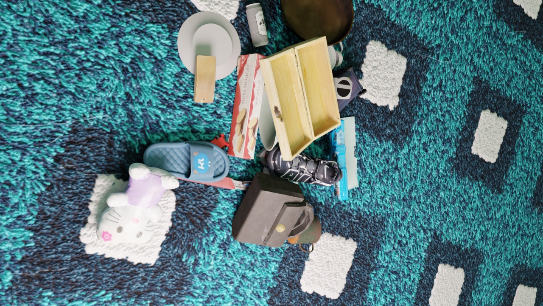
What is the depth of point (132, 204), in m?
0.854
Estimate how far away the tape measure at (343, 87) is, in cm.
110.7
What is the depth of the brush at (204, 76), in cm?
97.6
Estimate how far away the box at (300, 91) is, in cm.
98.6
